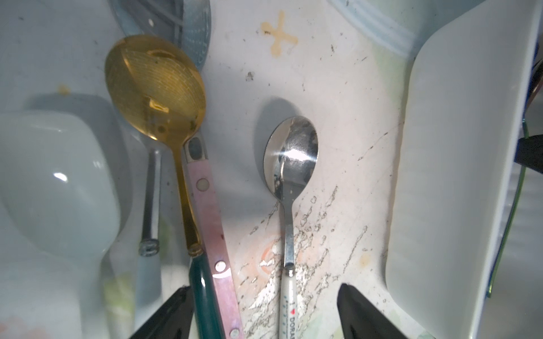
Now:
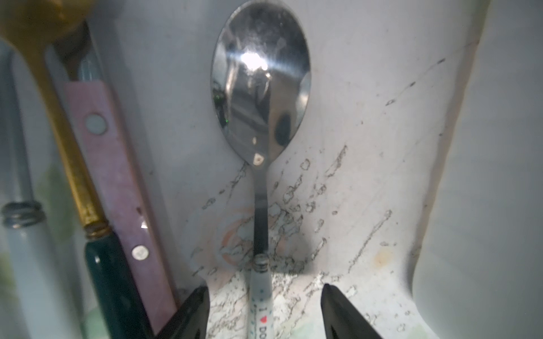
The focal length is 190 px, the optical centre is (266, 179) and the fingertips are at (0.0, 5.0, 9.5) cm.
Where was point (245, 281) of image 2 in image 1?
[275, 285]
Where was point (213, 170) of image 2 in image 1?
[257, 207]
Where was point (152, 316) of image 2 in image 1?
[223, 314]
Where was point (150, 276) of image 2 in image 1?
[225, 283]
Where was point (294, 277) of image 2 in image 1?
[308, 279]
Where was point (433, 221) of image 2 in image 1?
[393, 230]
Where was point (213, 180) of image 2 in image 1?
[257, 214]
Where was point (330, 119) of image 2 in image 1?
[327, 170]
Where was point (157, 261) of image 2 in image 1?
[230, 272]
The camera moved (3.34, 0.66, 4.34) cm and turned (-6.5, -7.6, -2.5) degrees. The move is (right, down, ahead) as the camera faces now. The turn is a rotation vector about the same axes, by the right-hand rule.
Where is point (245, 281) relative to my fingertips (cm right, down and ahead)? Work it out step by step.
Match in image 1: (275, 285)
Lens distortion: small
With the camera's turn undone = (275, 285) rotated by (6.5, 7.6, 2.5) degrees = (295, 260)
Shift in x = 295 − 245 = 50 px
Pixels from centre = 295 − 266 = 29 px
Depth = (focal length × move right − pixels from centre × move ahead) ÷ shift = (190 × 3.34 − 29 × 4.34) ÷ 50 = (634.6 − 125.86) ÷ 50 = 508.74 ÷ 50 = 10.2 cm
Right of the camera ≈ -1.1 cm
Down from the camera ≈ 5.1 cm
From the fingertips = (right, down, depth) − fingertips = (-1.1, 5.1, 10.2) − (0.0, 5.0, 9.5) = (-1.1, 0.1, 0.7) cm
If I closed now, would that point be between the fingertips? maybe
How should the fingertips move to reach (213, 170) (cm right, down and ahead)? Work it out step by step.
Match in image 1: (257, 207)
Lens distortion: small
With the camera's turn undone = (257, 207) rotated by (6.5, 7.6, 2.5) degrees = (281, 185)
Shift in x = 281 − 213 = 68 px
Pixels from centre = 281 − 266 = 15 px
Depth = (focal length × move right − pixels from centre × move ahead) ÷ shift = (190 × 3.34 − 15 × 4.34) ÷ 68 = (634.6 − 65.1) ÷ 68 = 569.5 ÷ 68 = 8.4 cm
Right of the camera = (x − centre x) × depth ÷ focal length = (213 − 266) × 8.4 ÷ 190 = -2.3 cm
Down from the camera = (y − centre y) × depth ÷ focal length = (170 − 179) × 8.4 ÷ 190 = -0.4 cm
From the fingertips = (right, down, depth) − fingertips = (-2.3, -0.4, 8.4) − (0.0, 5.0, 9.5) = (-2.3, -5.4, -1.1) cm
If I closed now, would that point be between the fingertips? no
